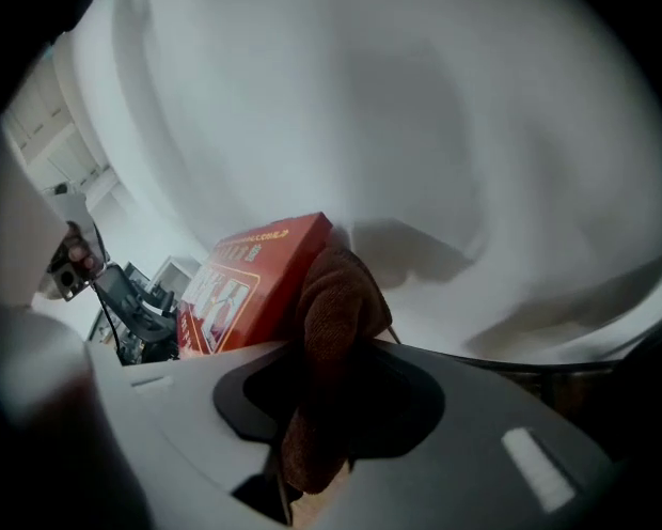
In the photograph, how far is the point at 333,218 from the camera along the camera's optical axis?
0.135 metres

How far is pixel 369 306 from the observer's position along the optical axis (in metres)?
0.100

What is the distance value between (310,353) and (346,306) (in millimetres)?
34

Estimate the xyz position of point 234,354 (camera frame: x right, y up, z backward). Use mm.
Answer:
(-45, -41, -63)

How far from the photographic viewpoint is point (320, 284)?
3.84 inches

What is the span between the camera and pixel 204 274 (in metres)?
0.179

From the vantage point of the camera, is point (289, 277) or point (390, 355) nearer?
point (390, 355)

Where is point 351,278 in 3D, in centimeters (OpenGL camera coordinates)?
(1.3, -0.8, -9.8)

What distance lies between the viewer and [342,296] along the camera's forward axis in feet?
0.302

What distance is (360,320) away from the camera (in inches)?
3.82

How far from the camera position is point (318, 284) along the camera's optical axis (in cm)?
9.8

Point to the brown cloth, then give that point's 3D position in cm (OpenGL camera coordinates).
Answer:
(333,337), at (0.1, -3.9, -8.3)

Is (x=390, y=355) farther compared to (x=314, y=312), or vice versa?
(x=314, y=312)

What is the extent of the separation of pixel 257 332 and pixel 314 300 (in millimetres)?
38

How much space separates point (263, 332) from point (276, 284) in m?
0.030

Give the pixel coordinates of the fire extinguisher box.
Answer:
[248, 282]

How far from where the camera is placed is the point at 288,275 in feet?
0.330

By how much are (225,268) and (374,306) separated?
0.498 ft
